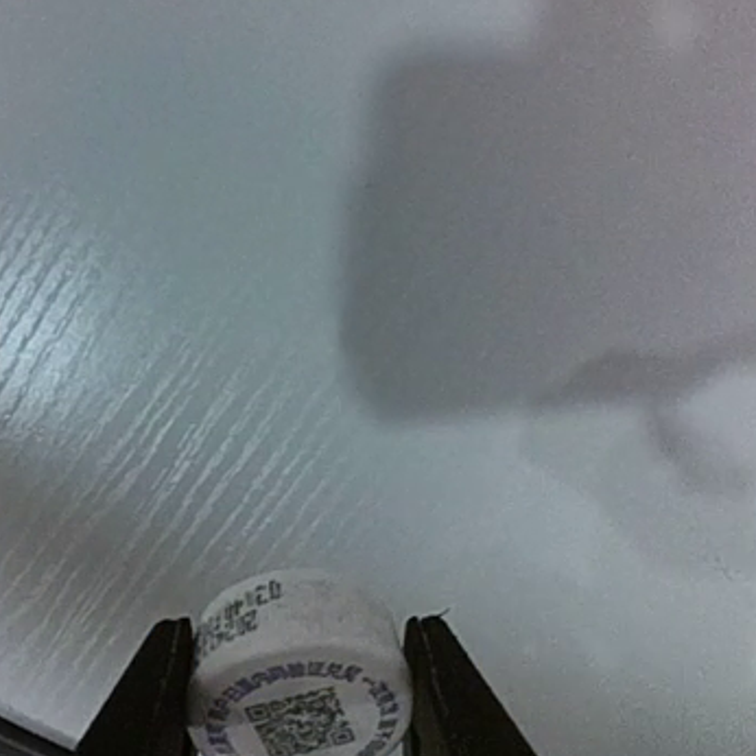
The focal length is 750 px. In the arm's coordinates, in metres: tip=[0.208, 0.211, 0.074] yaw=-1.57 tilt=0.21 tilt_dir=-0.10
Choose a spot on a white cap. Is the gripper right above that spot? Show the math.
White cap: pixel (302, 687)
Going straight down, the gripper lands at: (298, 654)
Gap right in the image ≈ 0.000 m
Gap up in the image ≈ 0.005 m (as if seen from straight overhead; perspective puts the point's pixel below the landing spot)
Image right, in the arm's axes = (cos(yaw), sin(yaw)) = (cos(-1.57), sin(-1.57)) = (0.001, -1.000)
Image up, in the arm's axes = (-sin(yaw), cos(yaw)) = (1.000, 0.001)
Move = gap right · image right + gap up · image up = 0.000 · (0.001, -1.000) + 0.005 · (1.000, 0.001) = (0.005, 0.000) m
Goal = tip + move = (0.208, 0.211) + (0.005, 0.000) = (0.213, 0.211) m
Length of the move = √(0.005² + 0.000²) = 0.005 m
Lined up (within 0.02 m)? 0.005 < 0.02, so yes
